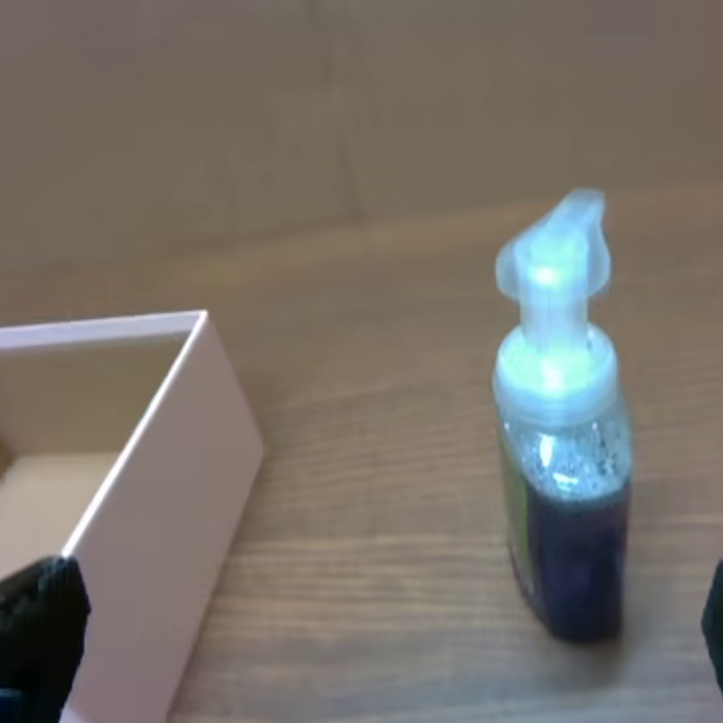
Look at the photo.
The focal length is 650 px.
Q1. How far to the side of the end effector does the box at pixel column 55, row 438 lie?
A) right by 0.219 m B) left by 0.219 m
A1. B)

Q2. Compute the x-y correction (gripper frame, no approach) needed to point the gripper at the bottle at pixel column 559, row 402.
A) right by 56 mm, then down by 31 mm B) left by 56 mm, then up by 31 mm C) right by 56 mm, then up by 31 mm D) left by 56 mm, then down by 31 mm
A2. A)

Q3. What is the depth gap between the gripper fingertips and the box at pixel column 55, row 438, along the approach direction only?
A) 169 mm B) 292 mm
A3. B)

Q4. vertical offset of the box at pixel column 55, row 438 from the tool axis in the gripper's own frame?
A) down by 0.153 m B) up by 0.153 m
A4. A)

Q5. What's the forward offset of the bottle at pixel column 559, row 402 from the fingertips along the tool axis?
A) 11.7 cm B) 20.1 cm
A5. A)

